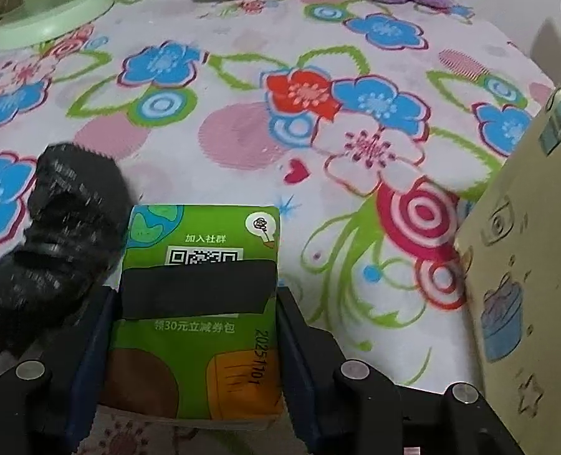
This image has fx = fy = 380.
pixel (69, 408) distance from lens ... 0.064 m
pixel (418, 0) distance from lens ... 0.395 m
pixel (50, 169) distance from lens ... 0.143 m
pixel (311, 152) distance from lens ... 0.217 m
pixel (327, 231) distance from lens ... 0.184 m
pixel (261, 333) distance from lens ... 0.102 m
